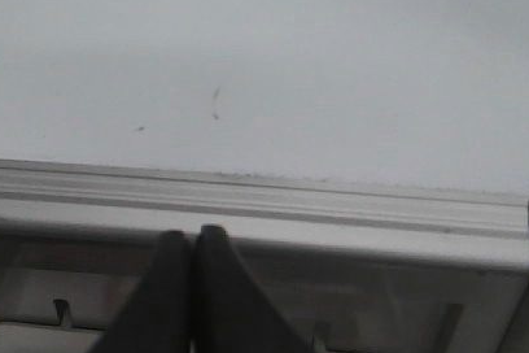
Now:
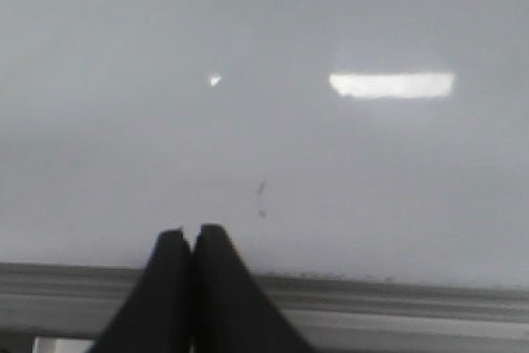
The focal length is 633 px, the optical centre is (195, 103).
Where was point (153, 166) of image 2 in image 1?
[122, 76]
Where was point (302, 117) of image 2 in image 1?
[255, 37]
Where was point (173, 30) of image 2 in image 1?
out of view
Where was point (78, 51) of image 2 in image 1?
out of view
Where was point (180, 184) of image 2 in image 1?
[145, 93]
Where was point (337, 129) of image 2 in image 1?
[284, 48]
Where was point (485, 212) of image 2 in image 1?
[408, 123]
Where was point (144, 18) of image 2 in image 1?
out of view
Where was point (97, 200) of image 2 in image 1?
[68, 105]
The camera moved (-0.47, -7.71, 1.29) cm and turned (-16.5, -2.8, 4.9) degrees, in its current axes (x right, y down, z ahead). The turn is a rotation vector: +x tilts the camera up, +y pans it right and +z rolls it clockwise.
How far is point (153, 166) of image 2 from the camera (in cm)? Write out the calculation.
In image 1: (122, 76)
Lens distortion: small
Corrected for the turn = (122, 76) rotated by (16.5, 2.8, -4.9) degrees = (140, -108)
Disparity in y = -108 - 166 = -274 px
Pixels from centre = -108 - 103 = -211 px
Depth = (focal length * move down - pixels from centre * move ahead) / disparity = (633 * (-7.71) - (-211) * 1.29) / (-274) = (-4880.43 - (-272.19)) / (-274) = -4608.24 / (-274) = 16.8 cm
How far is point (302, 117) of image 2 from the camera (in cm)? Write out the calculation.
In image 1: (255, 37)
Lens distortion: small
Corrected for the turn = (255, 37) rotated by (16.5, 2.8, -4.9) degrees = (278, -166)
Disparity in y = -166 - 117 = -283 px
Pixels from centre = -166 - 103 = -269 px
Depth = (focal length * move down - pixels from centre * move ahead) / disparity = (633 * (-7.71) - (-269) * 1.29) / (-283) = (-4880.43 - (-347.01)) / (-283) = -4533.42 / (-283) = 16.0 cm
